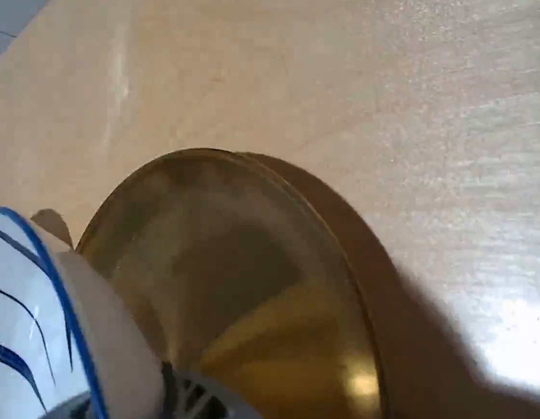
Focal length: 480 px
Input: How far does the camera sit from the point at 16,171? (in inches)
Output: About 17.3 inches.
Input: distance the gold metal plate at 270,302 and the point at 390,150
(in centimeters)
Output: Just about 6.4 centimeters.
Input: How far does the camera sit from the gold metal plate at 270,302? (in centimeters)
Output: Depth: 16.8 centimeters.
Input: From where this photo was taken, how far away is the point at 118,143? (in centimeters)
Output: 29.0 centimeters.
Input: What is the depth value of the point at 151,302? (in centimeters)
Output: That's 21.9 centimeters.
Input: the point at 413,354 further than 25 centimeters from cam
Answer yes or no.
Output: No
